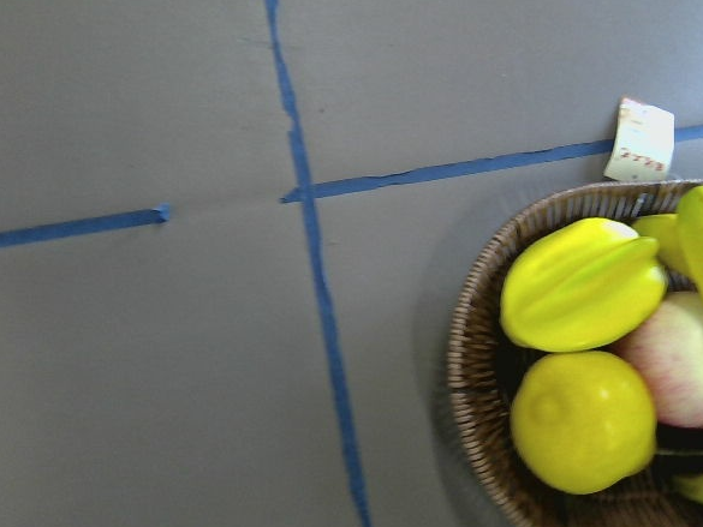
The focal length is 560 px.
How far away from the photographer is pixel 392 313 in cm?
36.3

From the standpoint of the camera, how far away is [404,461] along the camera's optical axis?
346 mm

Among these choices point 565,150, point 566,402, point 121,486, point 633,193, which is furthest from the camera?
point 565,150

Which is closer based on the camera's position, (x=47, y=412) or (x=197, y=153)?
(x=47, y=412)

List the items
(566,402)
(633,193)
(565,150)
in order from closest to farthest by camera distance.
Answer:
1. (566,402)
2. (633,193)
3. (565,150)

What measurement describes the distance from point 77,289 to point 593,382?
303mm

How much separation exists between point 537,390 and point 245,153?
0.768 feet

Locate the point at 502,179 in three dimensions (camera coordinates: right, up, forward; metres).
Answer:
(0.107, 0.059, 0.393)

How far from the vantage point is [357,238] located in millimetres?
370

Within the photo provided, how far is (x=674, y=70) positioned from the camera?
43.1 centimetres

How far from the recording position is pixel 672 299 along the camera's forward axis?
1.064 ft

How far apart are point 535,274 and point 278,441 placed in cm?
18.2

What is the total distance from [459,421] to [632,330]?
4.53 inches

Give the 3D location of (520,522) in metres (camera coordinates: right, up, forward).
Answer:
(0.091, -0.140, 0.303)

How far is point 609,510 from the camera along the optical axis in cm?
33.0

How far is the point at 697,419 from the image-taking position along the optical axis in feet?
1.004

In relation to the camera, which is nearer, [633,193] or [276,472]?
[276,472]

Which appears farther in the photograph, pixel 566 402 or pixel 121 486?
pixel 121 486

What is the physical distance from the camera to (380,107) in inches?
15.38

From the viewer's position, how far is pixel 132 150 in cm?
36.0

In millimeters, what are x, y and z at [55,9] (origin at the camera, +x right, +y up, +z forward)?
(-202, 174, 372)

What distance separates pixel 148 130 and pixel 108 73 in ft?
0.159

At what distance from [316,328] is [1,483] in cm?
19.9
